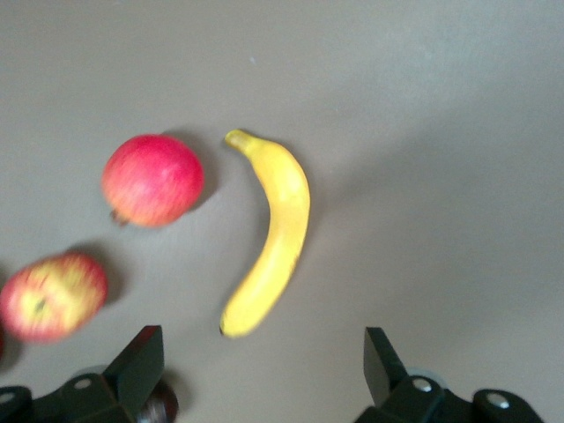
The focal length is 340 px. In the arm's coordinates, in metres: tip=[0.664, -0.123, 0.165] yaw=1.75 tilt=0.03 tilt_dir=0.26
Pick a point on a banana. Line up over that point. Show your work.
Banana: pixel (273, 237)
Where the gripper would land: (272, 268)
Error right in the picture ≈ 0.002 m
Error up in the picture ≈ 0.027 m
Picture right, in the arm's axes = (cos(yaw), sin(yaw)) = (cos(1.75), sin(1.75)) = (-0.178, 0.984)
Picture up, in the arm's axes = (-sin(yaw), cos(yaw)) = (-0.984, -0.178)
Move = error right × picture right + error up × picture up = 0.002 × (-0.178, 0.984) + 0.027 × (-0.984, -0.178) = (-0.027, -0.003) m
Target = tip + move = (0.664, -0.123) + (-0.027, -0.003) = (0.637, -0.126) m
Distance to move = √((-0.027)² + (-0.003)²) = 0.027 m
Lined up before the move (within 0.02 m)? 0.027 ≥ 0.02, so no
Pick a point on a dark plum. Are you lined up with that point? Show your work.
Dark plum: pixel (159, 407)
Where the gripper would land: (272, 268)
Error right in the picture ≈ -0.109 m
Error up in the picture ≈ -0.132 m
Picture right, in the arm's axes = (cos(yaw), sin(yaw)) = (cos(1.75), sin(1.75)) = (-0.178, 0.984)
Picture up, in the arm's axes = (-sin(yaw), cos(yaw)) = (-0.984, -0.178)
Move = error right × picture right + error up × picture up = -0.109 × (-0.178, 0.984) + (-0.132) × (-0.984, -0.178) = (0.149, -0.084) m
Target = tip + move = (0.664, -0.123) + (0.149, -0.084) = (0.813, -0.207) m
Distance to move = √(0.149² + (-0.084)²) = 0.171 m
Lined up (within 0.02 m)? 0.171 ≥ 0.02, so no
